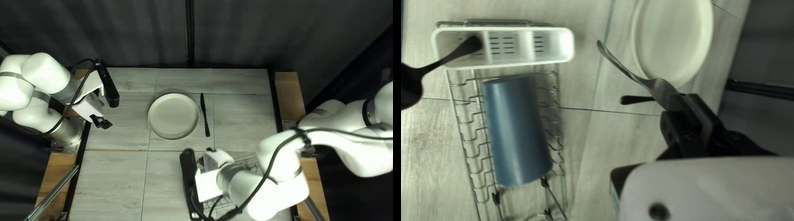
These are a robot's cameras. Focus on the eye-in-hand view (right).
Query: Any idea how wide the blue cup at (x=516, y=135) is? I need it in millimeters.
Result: I'd say 75 millimeters.
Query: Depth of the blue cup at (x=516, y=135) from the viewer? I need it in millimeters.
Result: Around 308 millimeters.
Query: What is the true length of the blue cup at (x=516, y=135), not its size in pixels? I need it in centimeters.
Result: Around 15.1 centimeters, longest side.
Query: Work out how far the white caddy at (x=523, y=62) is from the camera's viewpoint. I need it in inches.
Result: Close to 11.2 inches.
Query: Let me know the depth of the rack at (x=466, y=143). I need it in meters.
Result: The camera is 0.365 meters from the rack at (x=466, y=143).
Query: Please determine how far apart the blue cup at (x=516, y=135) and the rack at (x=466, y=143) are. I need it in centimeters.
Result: The distance is about 11.8 centimeters.
